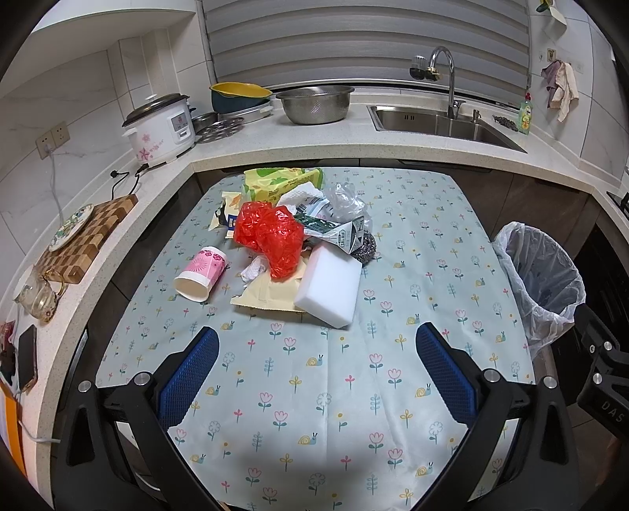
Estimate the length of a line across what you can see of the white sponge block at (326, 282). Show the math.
Real size ≈ 7.5 cm
Edge pixels: (303, 274), (357, 294)
Apparent size = √((357 − 303)² + (294 − 274)²) = 58 px
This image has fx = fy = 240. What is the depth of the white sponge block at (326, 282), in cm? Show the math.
Depth = focal length × real size / apparent size = 240 × 7.5 / 58 = 31.0 cm
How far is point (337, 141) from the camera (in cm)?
59.3
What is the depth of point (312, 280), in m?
0.282
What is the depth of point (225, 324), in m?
0.325
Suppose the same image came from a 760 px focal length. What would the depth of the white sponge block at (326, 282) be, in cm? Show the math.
Depth = focal length × real size / apparent size = 760 × 7.5 / 58 = 98.3 cm
